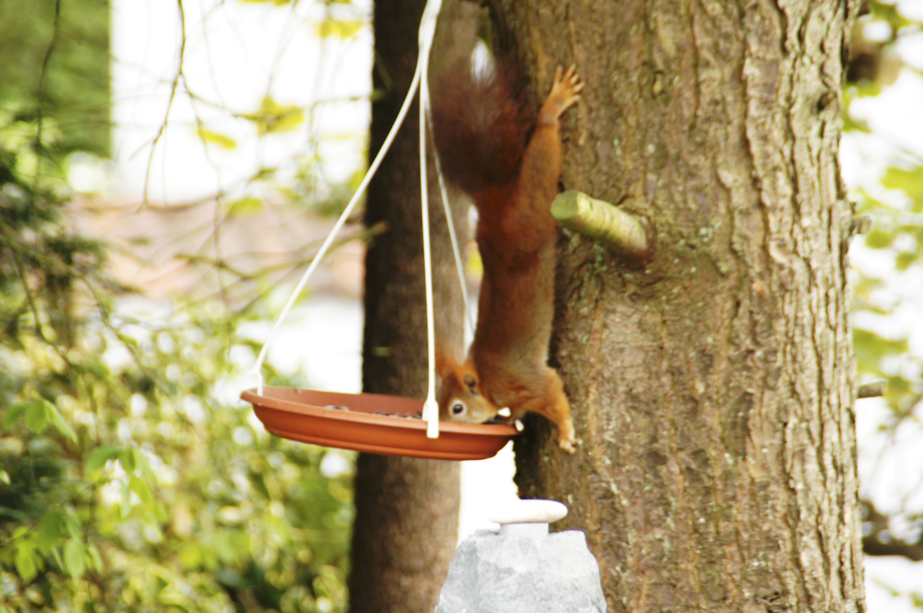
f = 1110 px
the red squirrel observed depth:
1088 millimeters
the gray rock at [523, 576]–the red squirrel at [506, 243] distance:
366 millimeters
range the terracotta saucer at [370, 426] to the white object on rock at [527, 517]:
144 millimeters
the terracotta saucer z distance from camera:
885 millimeters
